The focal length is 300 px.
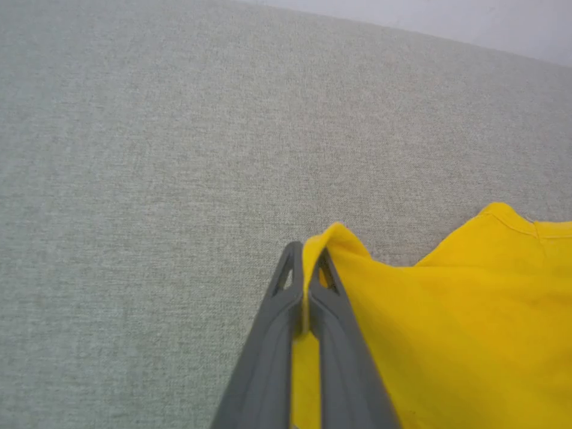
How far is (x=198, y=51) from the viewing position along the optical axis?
23.7 cm

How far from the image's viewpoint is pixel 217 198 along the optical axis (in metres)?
0.17

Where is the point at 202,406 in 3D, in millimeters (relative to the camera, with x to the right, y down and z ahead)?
(-34, 79, 126)

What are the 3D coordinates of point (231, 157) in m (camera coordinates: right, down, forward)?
(-0.032, -0.034, 0.180)

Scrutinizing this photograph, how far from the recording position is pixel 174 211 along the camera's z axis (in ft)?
0.53

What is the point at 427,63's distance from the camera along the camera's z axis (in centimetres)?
26.2

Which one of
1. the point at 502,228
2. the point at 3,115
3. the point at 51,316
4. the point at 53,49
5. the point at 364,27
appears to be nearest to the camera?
the point at 51,316

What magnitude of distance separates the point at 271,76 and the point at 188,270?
157 mm

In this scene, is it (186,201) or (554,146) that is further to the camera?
(554,146)

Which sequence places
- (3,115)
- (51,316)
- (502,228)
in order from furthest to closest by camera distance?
(3,115), (502,228), (51,316)

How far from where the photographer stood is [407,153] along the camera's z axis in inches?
7.52

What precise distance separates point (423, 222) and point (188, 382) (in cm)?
14.2

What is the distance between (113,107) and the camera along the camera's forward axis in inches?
7.79

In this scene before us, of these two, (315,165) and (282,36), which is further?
(282,36)

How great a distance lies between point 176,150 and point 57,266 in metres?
0.08

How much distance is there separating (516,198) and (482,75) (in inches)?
6.07

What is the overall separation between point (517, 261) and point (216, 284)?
164mm

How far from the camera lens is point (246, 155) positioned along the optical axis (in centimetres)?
18.1

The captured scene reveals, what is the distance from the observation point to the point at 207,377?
0.13 meters

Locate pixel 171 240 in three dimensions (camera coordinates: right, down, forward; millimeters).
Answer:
(-56, 13, 153)

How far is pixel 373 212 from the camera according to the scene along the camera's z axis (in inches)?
6.54

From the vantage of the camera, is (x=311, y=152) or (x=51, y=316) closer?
(x=51, y=316)

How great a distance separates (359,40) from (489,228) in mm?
215
